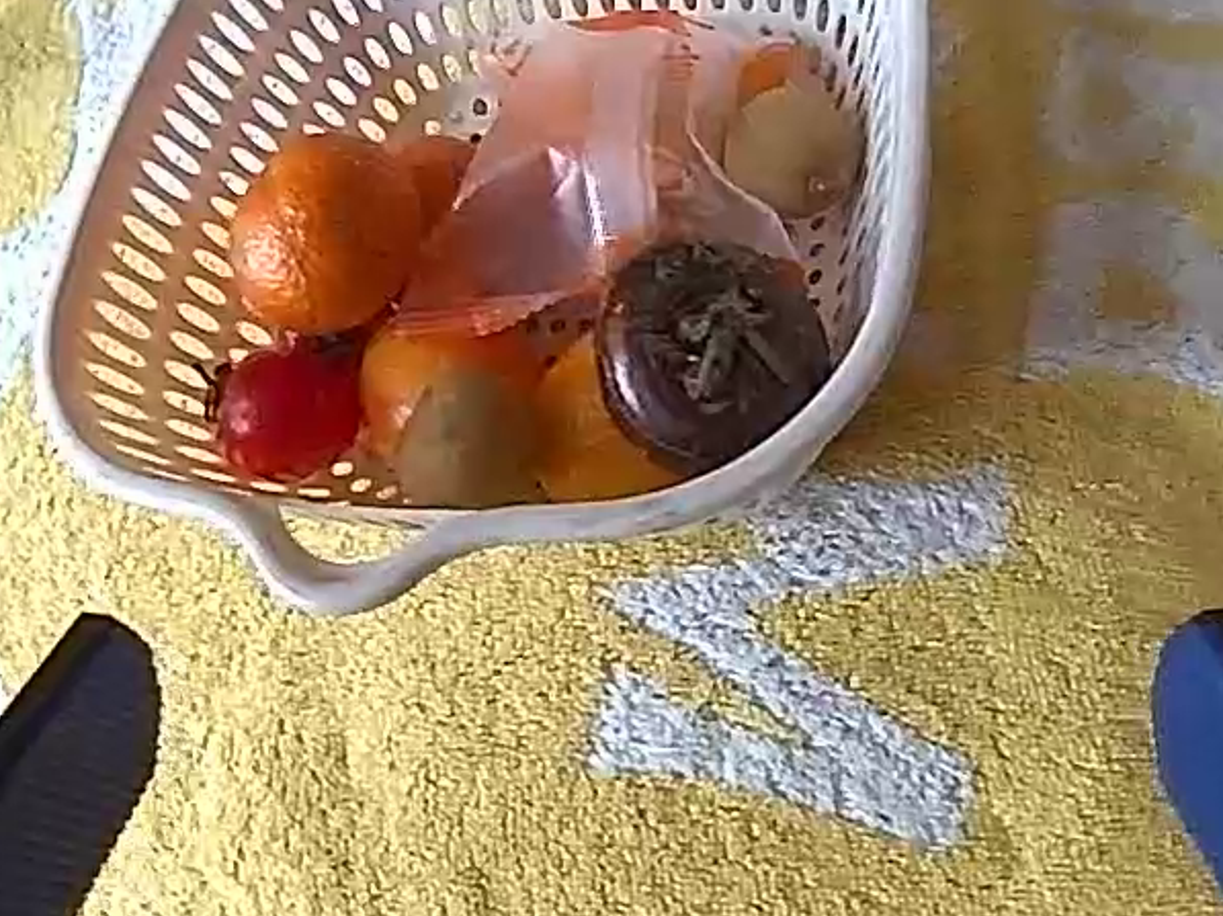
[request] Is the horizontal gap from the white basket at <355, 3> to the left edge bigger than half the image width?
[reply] no
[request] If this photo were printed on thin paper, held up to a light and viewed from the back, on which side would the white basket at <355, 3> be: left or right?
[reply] right
